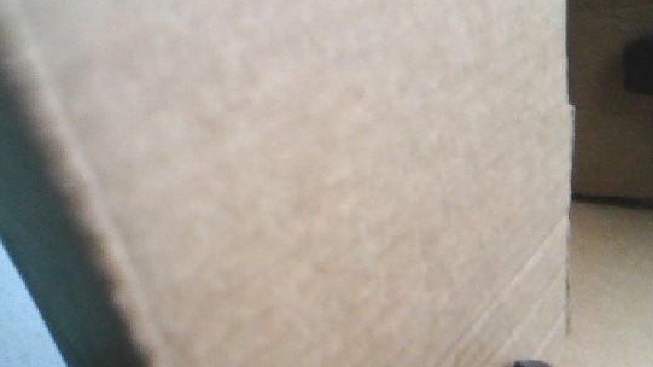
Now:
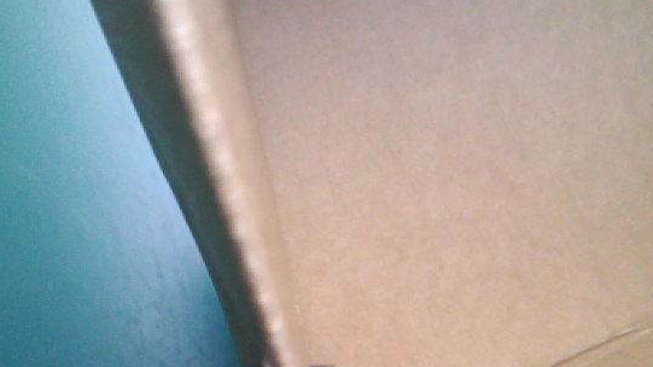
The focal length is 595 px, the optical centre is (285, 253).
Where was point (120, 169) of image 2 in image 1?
out of view
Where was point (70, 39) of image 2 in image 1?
out of view
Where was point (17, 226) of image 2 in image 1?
out of view
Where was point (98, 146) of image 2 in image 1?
out of view
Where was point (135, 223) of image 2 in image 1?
out of view
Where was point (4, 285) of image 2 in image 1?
out of view
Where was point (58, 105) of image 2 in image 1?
out of view
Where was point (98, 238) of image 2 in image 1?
out of view
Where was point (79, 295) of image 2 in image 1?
out of view
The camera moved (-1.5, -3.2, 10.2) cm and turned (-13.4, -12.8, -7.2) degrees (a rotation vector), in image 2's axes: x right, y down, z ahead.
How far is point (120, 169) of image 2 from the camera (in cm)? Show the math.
In image 1: out of view, so can't triangulate
Depth ≈ 32.9 cm
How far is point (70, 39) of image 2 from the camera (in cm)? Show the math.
In image 1: out of view, so can't triangulate
Depth ≈ 34.8 cm
